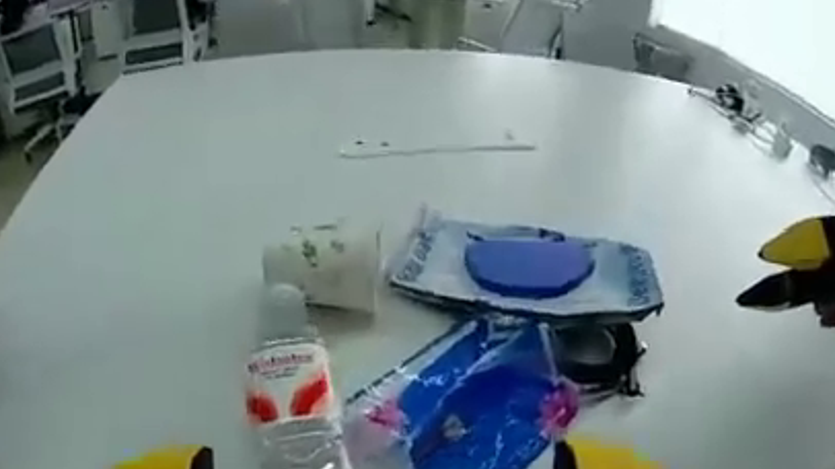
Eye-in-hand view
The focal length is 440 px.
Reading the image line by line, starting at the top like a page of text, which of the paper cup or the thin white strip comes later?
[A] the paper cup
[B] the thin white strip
[A]

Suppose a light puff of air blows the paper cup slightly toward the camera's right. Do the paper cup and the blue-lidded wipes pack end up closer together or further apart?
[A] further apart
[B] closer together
[B]

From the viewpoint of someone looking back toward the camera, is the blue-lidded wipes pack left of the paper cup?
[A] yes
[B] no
[A]

